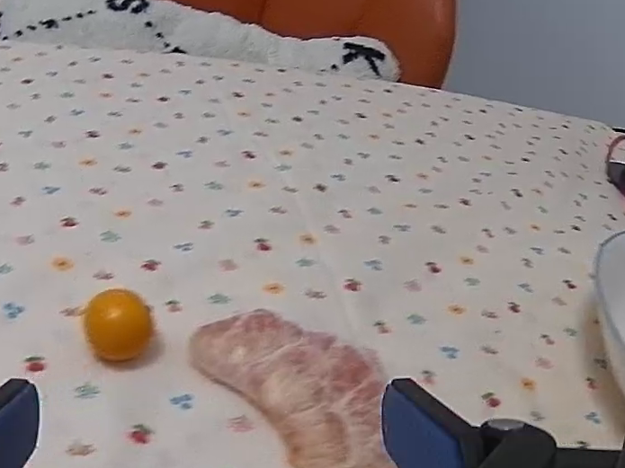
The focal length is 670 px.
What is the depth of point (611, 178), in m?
0.468
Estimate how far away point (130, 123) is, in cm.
38.4
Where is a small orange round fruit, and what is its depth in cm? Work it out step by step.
Position in the image: (118, 322)
Endpoints: (112, 289), (124, 360)
Apparent size = sqrt((124 - 112)**2 + (360 - 289)**2) = 72 px
Physical size ~ 2.5 cm
Distance = focal length * physical size / apparent size = 670 * 2.5 / 72 = 23.3 cm
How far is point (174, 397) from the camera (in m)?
0.225
